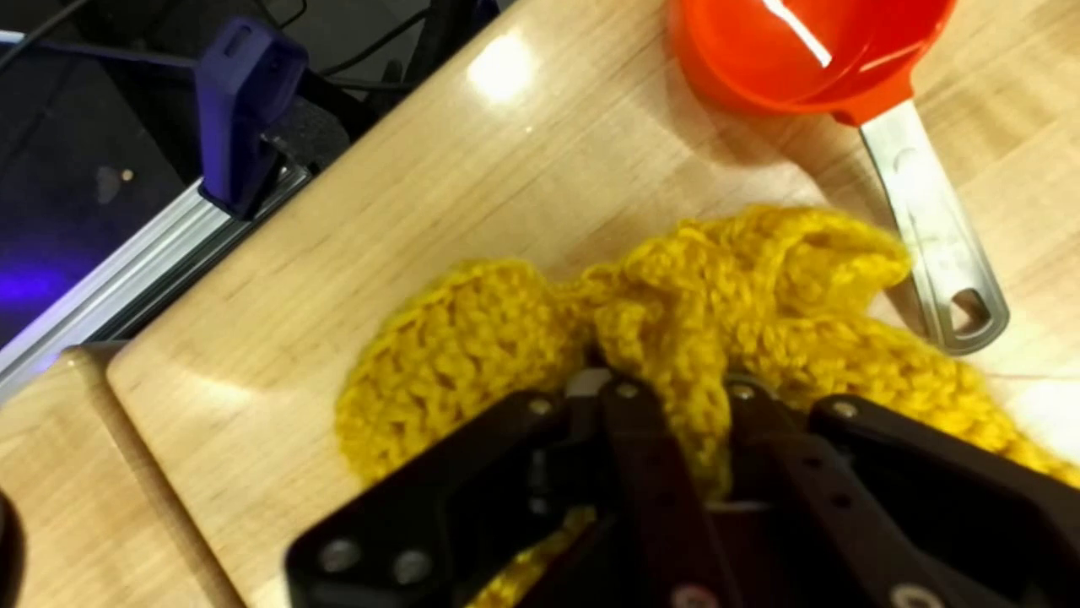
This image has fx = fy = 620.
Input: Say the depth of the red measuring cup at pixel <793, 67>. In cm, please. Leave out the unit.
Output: 17.3
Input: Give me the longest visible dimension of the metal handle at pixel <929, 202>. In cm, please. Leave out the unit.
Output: 6.9
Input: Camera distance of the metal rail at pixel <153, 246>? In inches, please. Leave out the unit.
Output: 11.4
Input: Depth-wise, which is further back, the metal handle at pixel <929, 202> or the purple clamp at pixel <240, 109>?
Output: purple clamp
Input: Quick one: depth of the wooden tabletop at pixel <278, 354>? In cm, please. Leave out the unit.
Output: 21.0
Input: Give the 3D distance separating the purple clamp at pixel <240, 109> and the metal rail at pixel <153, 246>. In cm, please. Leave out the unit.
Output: 9.5
